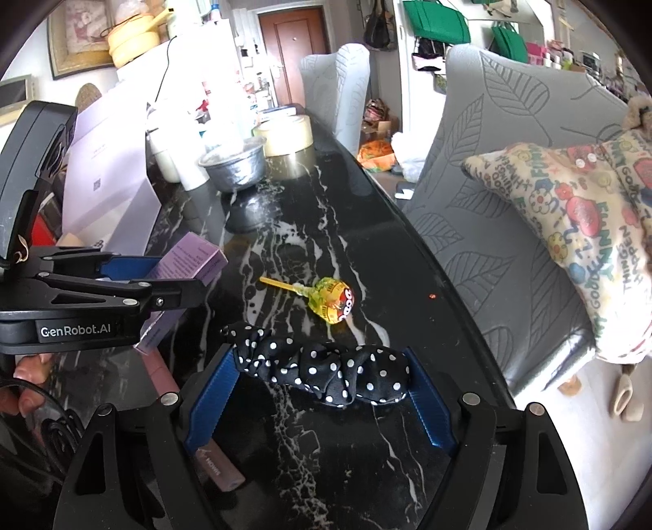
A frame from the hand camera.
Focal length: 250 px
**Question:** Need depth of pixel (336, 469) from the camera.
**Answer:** 100 mm

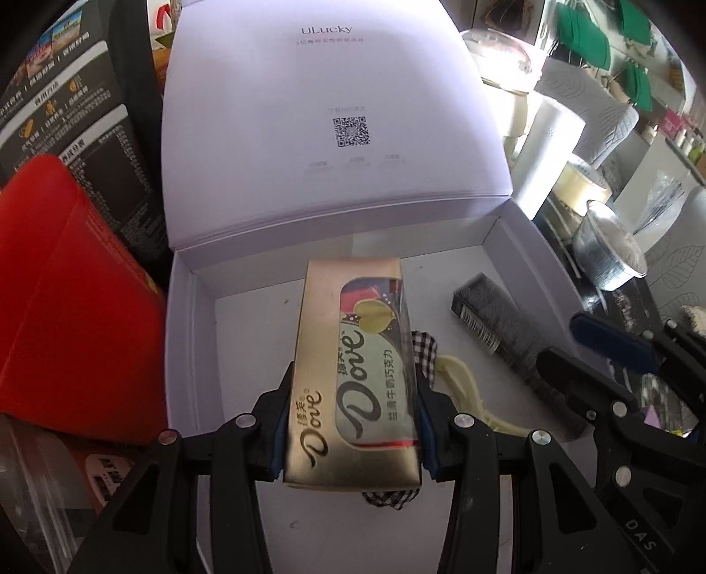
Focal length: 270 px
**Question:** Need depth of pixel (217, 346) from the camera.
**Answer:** 156 mm

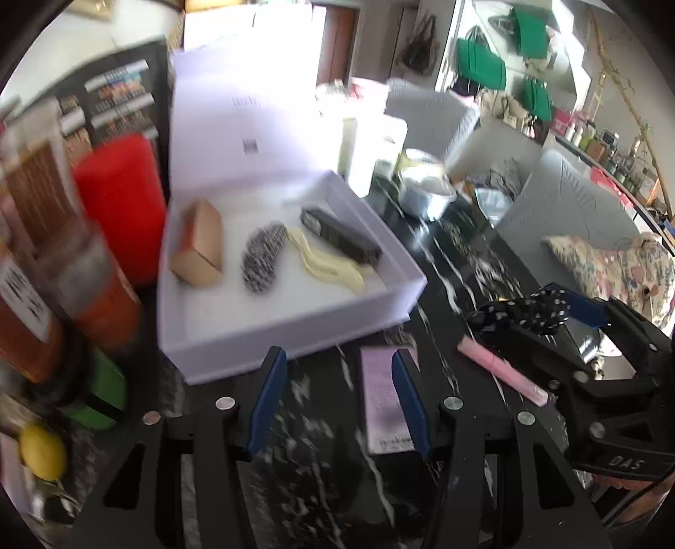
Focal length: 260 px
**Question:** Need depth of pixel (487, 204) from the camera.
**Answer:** 1533 mm

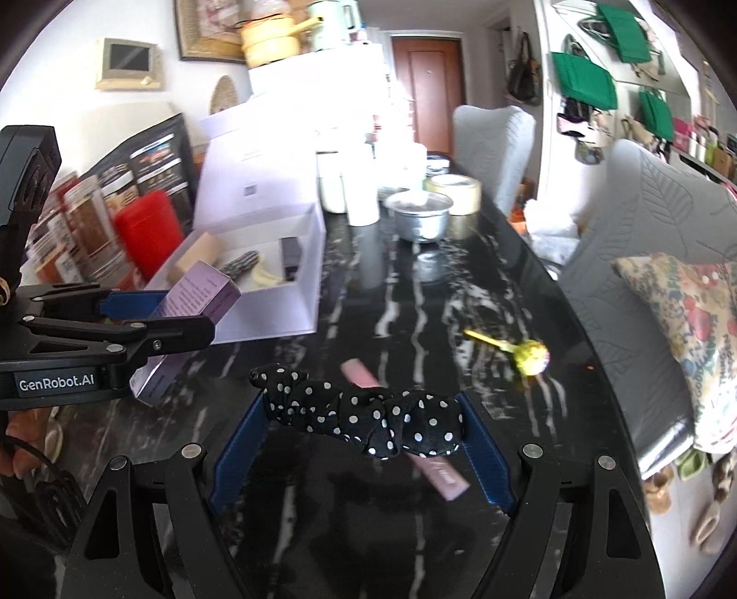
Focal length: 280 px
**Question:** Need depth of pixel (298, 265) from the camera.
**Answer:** 297 mm

